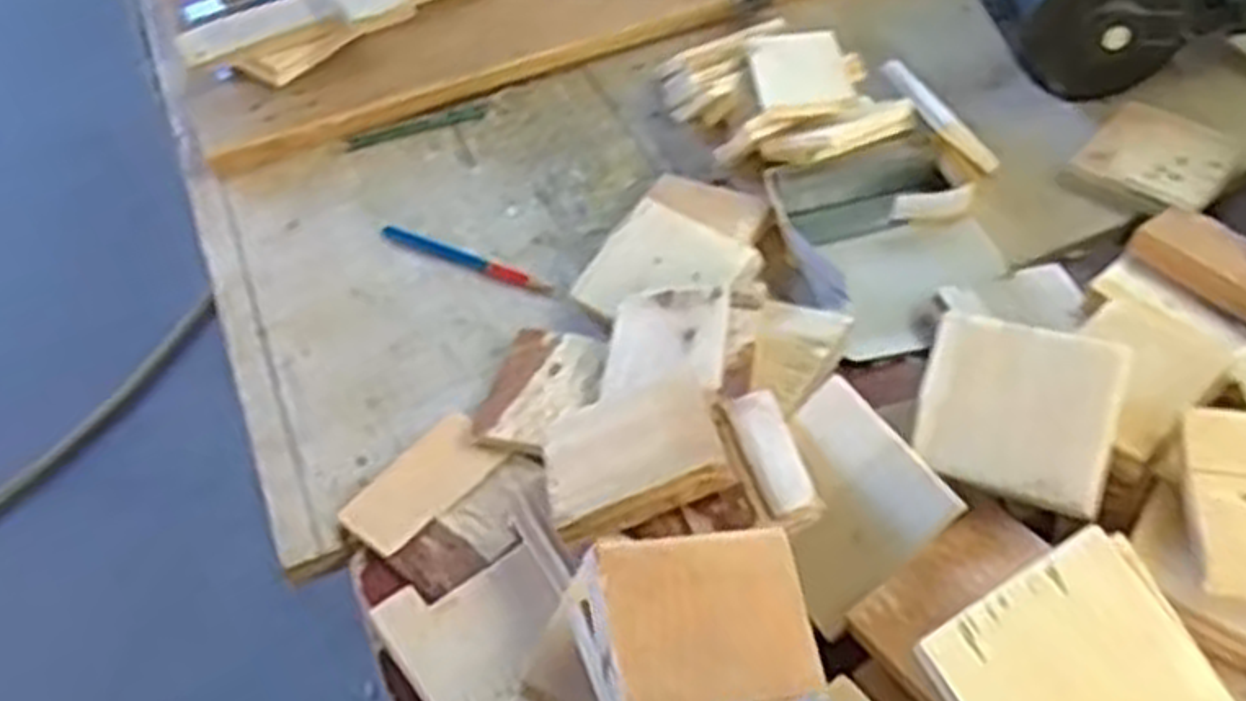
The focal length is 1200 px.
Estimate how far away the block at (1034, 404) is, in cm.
58.7
